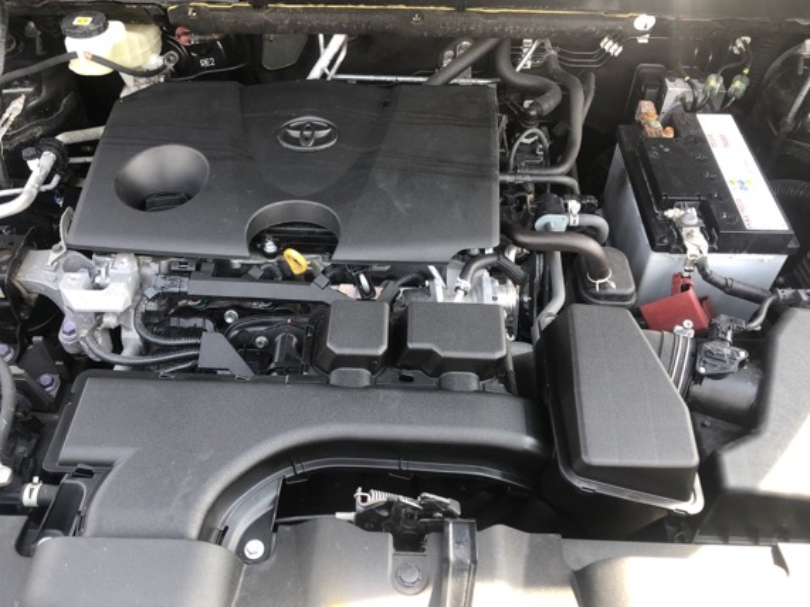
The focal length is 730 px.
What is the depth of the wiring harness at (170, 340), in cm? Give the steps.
Edges: (136, 301), (198, 346)
Physical size ≈ 9.3 cm
Size in pixels = sqrt((198 - 136)^2 + (346 - 301)^2) = 77 px
Depth = focal length * physical size / size in pixels = 730 * 9.3 / 77 = 88.2 cm
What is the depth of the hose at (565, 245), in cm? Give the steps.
Edges: (501, 221), (611, 272)
Physical size ≈ 15.3 cm
Size in pixels = sqrt((611 - 501)^2 + (272 - 221)^2) = 121 px
Depth = focal length * physical size / size in pixels = 730 * 15.3 / 121 = 92.3 cm
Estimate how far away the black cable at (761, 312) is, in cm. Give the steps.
Edges: (777, 293), (749, 331)
Physical size ≈ 5.5 cm
Size in pixels = sqrt((777 - 749)^2 + (331 - 293)^2) = 47 px
Depth = focal length * physical size / size in pixels = 730 * 5.5 / 47 = 85.4 cm
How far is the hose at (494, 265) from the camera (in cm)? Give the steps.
Edges: (460, 271), (526, 275)
Physical size ≈ 8.3 cm
Size in pixels = sqrt((526 - 460)^2 + (275 - 271)^2) = 66 px
Depth = focal length * physical size / size in pixels = 730 * 8.3 / 66 = 91.8 cm
